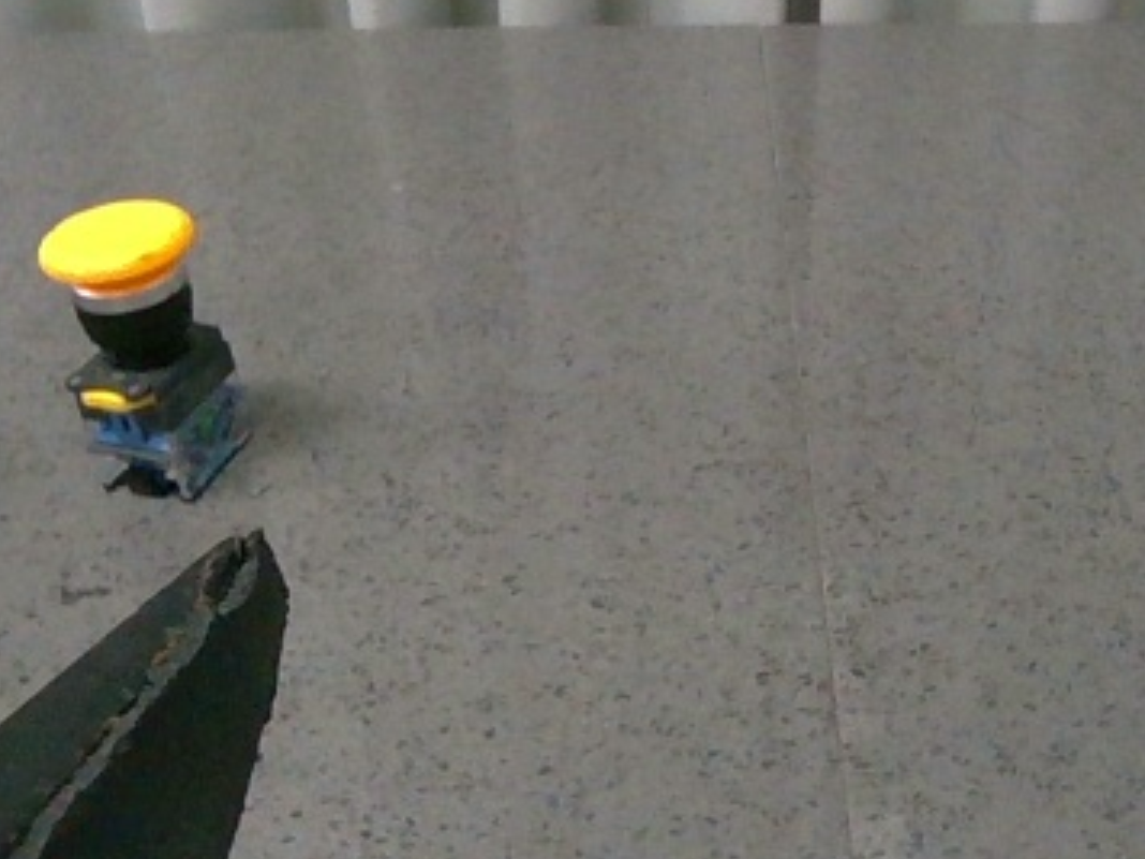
object width the yellow cap near (123, 246):
38 mm
sensor-to-yellow cap near (123, 246) distance:
327 mm
